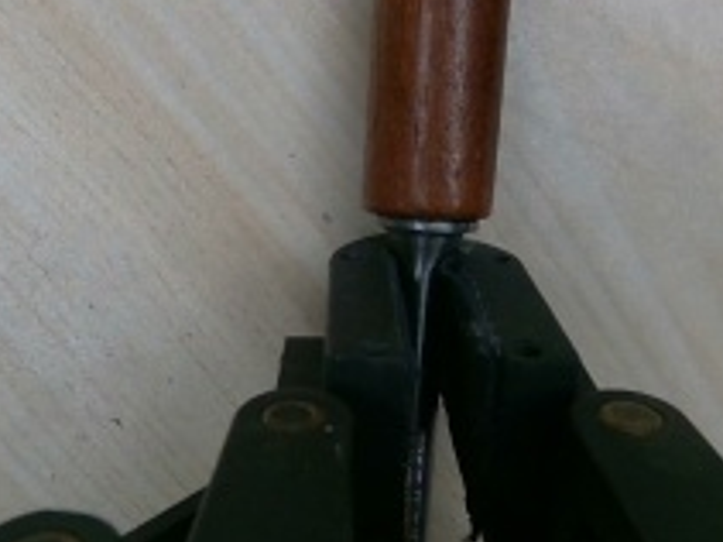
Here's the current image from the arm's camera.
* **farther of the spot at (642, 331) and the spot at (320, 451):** the spot at (642, 331)
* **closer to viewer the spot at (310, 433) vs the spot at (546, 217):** the spot at (310, 433)
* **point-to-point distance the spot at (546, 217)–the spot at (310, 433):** 2.4 inches
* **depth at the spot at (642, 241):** 4.7 inches
